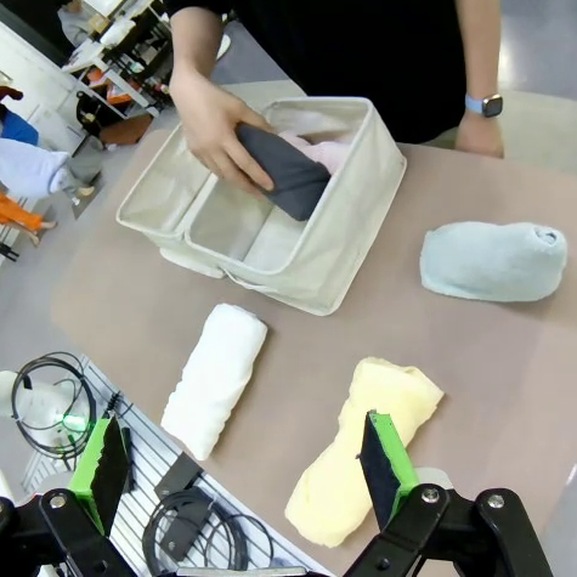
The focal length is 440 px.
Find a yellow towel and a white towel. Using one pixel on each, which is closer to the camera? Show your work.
Yellow towel: pixel (328, 504), depth ≈ 44.3 cm
White towel: pixel (218, 371), depth ≈ 60.9 cm
Compare the depths: 44.3 < 60.9
Answer: yellow towel
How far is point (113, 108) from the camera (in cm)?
341.1
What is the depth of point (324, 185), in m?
0.595
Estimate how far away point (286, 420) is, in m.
0.588
